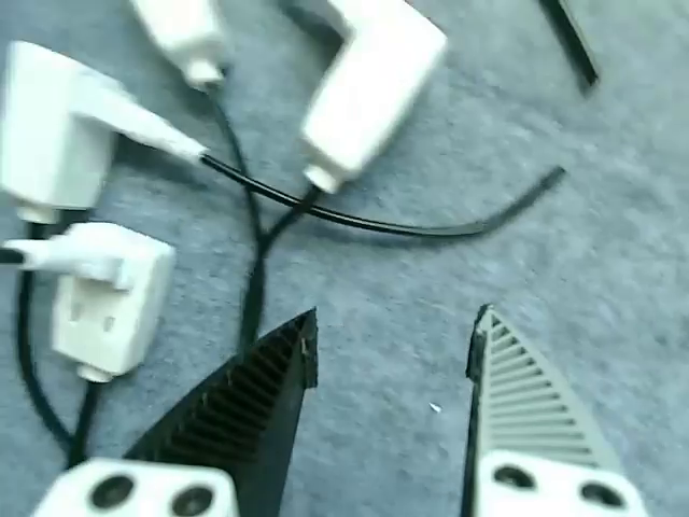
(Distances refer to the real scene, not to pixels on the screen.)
- distance from point (642, 345) to point (652, 287)?
- 2 centimetres.
- Between point (82, 461) and point (139, 263), how far is it?
[A] 30 centimetres
[B] 20 centimetres
[C] 13 centimetres
[D] 9 centimetres
- D
- Camera distance of point (82, 461)?
[A] 19 centimetres
[B] 29 centimetres
- A
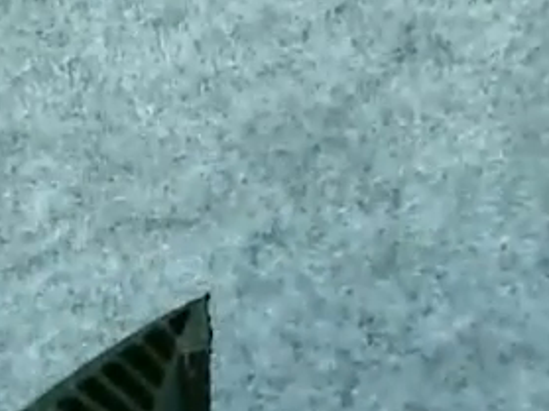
- distance from point (189, 63) to point (30, 4)?
[A] 2 centimetres
[B] 5 centimetres
[C] 9 centimetres
[D] 3 centimetres
- D
- Between point (254, 410) and point (103, 160), how far is it?
[A] 5 centimetres
[B] 3 centimetres
- A
- Camera distance of point (219, 189)?
[A] 35 centimetres
[B] 14 centimetres
[C] 22 centimetres
- B
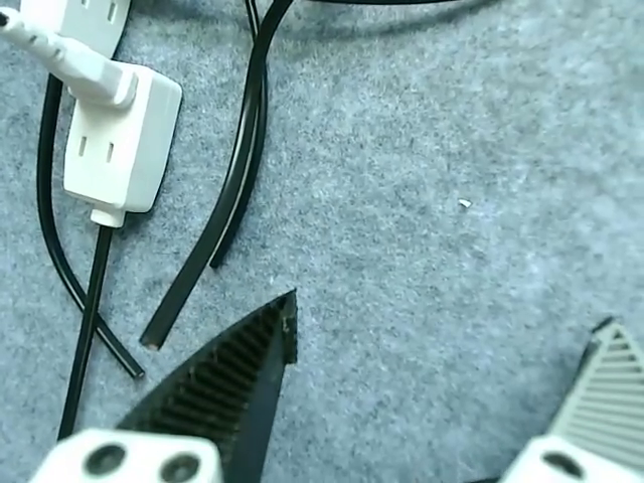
- distance from point (433, 338) to point (235, 170)?
[A] 14 centimetres
[B] 8 centimetres
- B
- Between point (325, 81) and point (87, 313), how far is it?
[A] 23 centimetres
[B] 12 centimetres
- B
- Camera distance of point (310, 102)?
[A] 15 centimetres
[B] 8 centimetres
- A
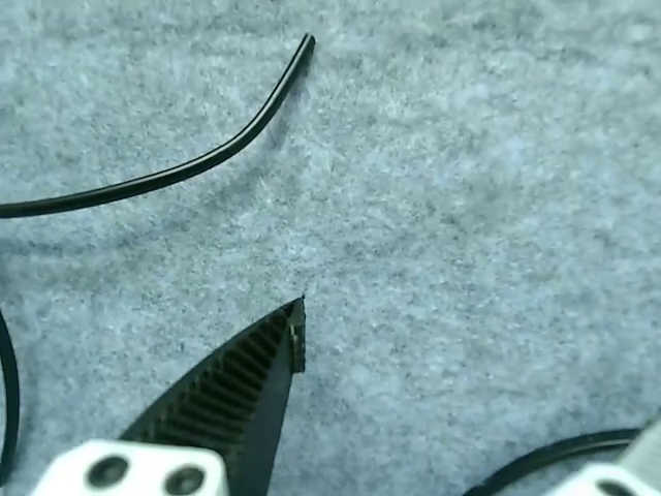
- distance from point (397, 171) to point (410, 274)?
[A] 3 centimetres
[B] 5 centimetres
- A
- Between point (174, 423) and point (342, 196), how far is it?
[A] 20 centimetres
[B] 7 centimetres
[C] 12 centimetres
[D] 4 centimetres
- B
- Camera distance of point (174, 423)?
[A] 4 centimetres
[B] 8 centimetres
- B
